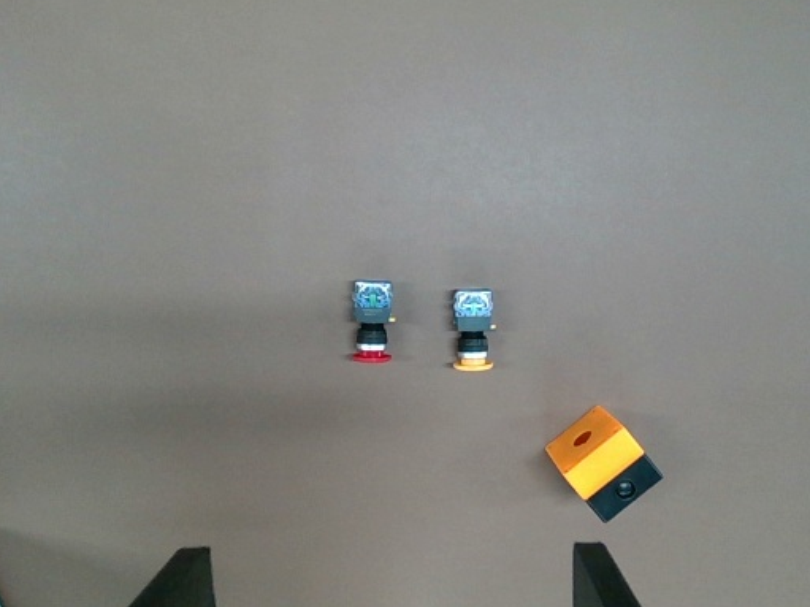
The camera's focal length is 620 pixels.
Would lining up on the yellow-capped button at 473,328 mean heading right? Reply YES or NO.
YES
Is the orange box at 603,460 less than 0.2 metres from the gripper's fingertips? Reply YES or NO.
NO
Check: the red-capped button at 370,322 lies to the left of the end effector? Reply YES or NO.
YES
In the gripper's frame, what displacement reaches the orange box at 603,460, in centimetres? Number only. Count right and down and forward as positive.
[16.8, 10.1, 38.1]
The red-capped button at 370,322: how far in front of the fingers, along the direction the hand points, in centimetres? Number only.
41.3
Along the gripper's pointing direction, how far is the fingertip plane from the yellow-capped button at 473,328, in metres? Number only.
0.416
